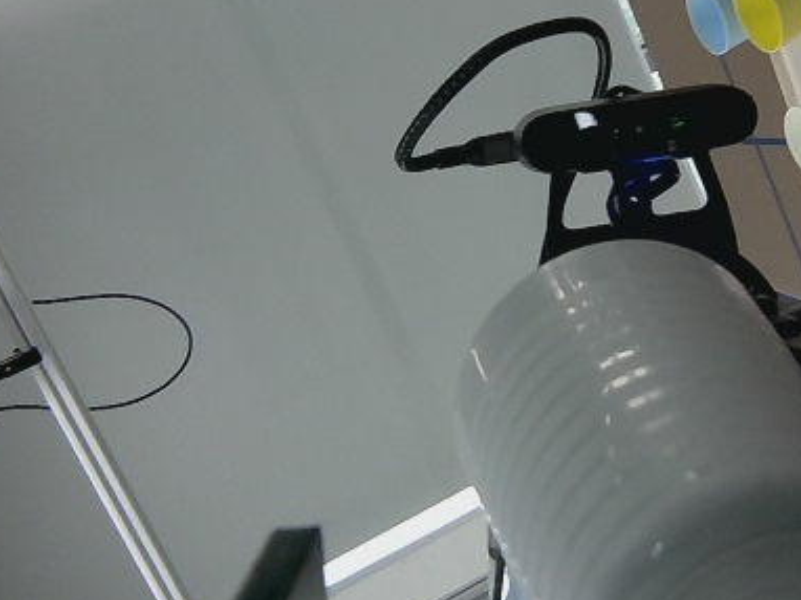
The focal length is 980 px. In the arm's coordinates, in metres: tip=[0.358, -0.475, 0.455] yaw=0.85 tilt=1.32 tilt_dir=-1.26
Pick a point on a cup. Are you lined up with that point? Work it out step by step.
Cup: at (688, 510)
Spot straight below the gripper: (616, 544)
Error right in the picture ≈ 0.003 m
Error up in the picture ≈ 0.017 m
Picture right, in the arm's axes = (cos(yaw), sin(yaw)) = (cos(0.85), sin(0.85)) = (0.660, 0.751)
Picture up, in the arm's axes = (-sin(yaw), cos(yaw)) = (-0.751, 0.660)
Move = error right * picture right + error up * picture up = 0.003 * (0.660, 0.751) + 0.017 * (-0.751, 0.660) = (-0.011, 0.013) m
Goal = tip + move = (0.358, -0.475) + (-0.011, 0.013) = (0.347, -0.462) m
Length of the move = sqrt((-0.011)^2 + 0.013^2) = 0.017 m
Lined up (within 0.02 m)? 0.017 < 0.02, so yes
